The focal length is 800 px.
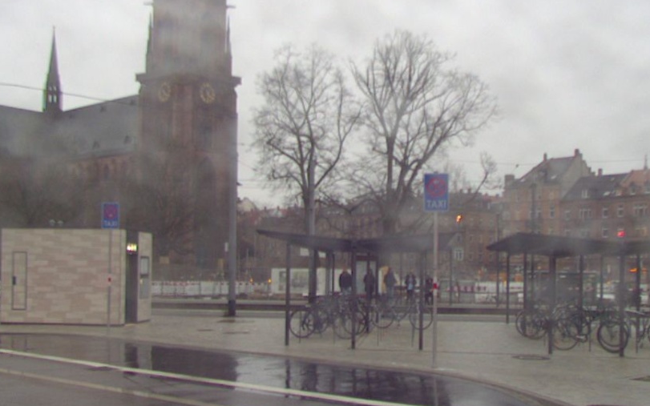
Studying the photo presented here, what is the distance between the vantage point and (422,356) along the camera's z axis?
16.5m

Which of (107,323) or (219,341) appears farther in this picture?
(107,323)

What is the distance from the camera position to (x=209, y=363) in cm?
1416

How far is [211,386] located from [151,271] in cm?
1473

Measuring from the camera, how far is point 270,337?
20904 millimetres

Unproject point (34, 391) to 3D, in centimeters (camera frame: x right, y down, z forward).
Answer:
(-845, 535, 2307)

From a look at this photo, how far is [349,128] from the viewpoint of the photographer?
226 feet

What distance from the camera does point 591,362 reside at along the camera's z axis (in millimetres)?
15756

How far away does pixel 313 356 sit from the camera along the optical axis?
1540 cm

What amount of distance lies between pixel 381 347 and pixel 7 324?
1186 cm

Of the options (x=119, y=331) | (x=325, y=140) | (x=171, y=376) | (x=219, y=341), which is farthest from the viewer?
(x=325, y=140)

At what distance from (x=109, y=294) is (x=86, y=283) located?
3.93 meters

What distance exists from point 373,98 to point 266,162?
10.2 m

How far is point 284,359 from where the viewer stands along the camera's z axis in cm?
1483

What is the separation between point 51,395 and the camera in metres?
23.0

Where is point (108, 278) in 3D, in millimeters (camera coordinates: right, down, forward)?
(-6291, 2135, 23215)

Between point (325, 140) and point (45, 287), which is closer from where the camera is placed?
point (45, 287)

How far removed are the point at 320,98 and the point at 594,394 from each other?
60.3 meters

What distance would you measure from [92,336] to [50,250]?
2782 mm

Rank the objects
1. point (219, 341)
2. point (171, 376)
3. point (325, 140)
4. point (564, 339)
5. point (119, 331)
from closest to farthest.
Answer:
point (171, 376)
point (564, 339)
point (219, 341)
point (119, 331)
point (325, 140)

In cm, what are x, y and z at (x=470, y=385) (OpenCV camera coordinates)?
(204, 249, 1105)

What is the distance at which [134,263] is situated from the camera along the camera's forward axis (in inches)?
972
